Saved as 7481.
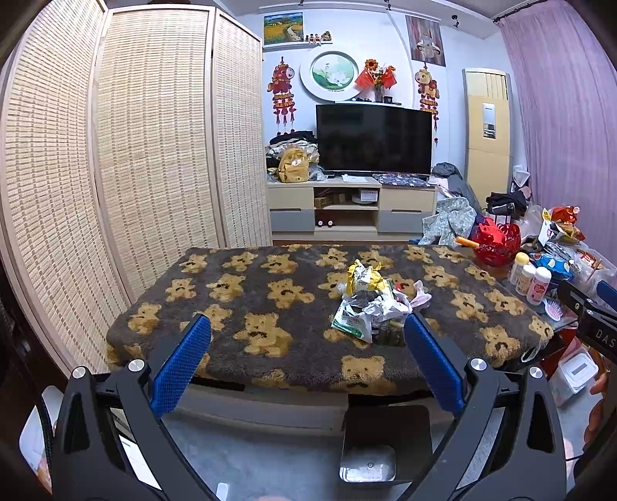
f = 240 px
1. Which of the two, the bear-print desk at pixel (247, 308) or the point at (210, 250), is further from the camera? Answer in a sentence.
I think the point at (210, 250).
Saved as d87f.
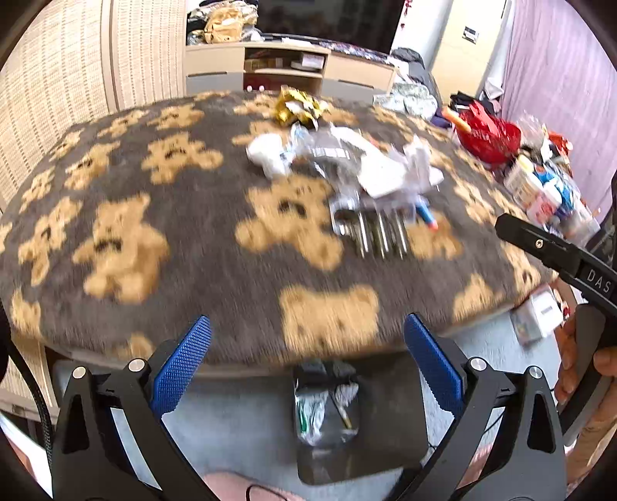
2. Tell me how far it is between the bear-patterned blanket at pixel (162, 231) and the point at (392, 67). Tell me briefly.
roughly 1693 mm
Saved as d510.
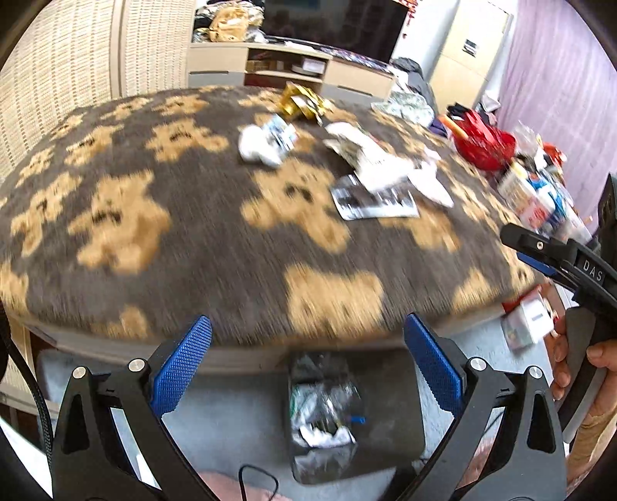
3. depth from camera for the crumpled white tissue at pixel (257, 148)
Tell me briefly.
234 mm.
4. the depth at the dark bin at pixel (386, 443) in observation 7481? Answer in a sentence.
The dark bin at pixel (386, 443) in observation 7481 sits about 348 mm away.
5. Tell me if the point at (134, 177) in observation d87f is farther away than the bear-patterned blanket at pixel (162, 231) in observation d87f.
Yep.
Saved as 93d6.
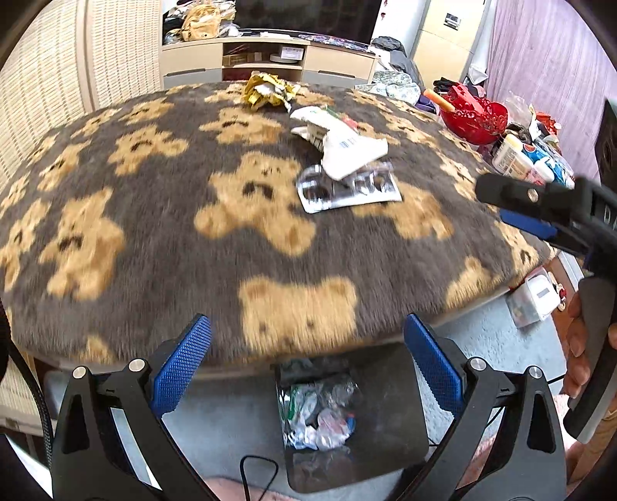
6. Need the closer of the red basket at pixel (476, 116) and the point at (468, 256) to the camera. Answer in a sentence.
The closer one is the point at (468, 256).
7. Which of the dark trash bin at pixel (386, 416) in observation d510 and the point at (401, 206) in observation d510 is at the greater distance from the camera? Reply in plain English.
The dark trash bin at pixel (386, 416) in observation d510, by depth.
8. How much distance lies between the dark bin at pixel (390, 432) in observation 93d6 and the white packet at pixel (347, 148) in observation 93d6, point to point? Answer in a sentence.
I get 405 mm.
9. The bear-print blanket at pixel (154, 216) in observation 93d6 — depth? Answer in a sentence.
It's 168 mm away.
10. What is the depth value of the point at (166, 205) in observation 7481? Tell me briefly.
762 mm or so.
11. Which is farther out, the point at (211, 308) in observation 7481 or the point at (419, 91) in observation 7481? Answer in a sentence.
The more distant is the point at (419, 91) in observation 7481.
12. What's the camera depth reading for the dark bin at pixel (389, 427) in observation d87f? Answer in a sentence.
It's about 312 mm away.
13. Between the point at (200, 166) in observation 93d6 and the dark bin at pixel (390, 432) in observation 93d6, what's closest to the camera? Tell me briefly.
The point at (200, 166) in observation 93d6.
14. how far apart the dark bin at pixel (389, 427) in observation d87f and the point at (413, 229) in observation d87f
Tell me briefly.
Straight line: 343 mm.
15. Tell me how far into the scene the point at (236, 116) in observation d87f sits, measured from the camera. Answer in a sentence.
It's 358 mm away.
